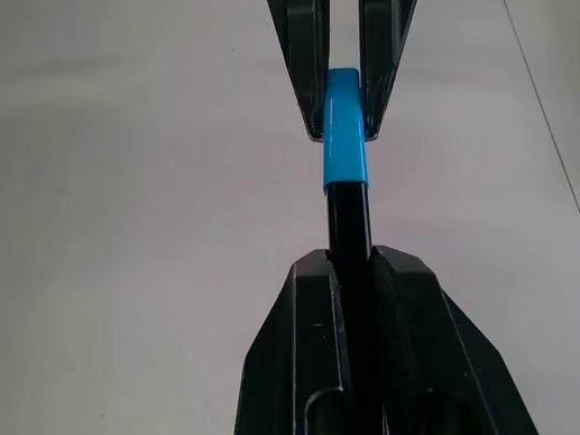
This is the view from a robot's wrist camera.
The range from the camera to the point at [426, 330] is 6.4 cm.
The distance from the camera to the point at [552, 110] is 31.1 cm.
Along the optical axis, the point at [528, 17] is offset behind the point at [498, 194] by 9.3 cm.
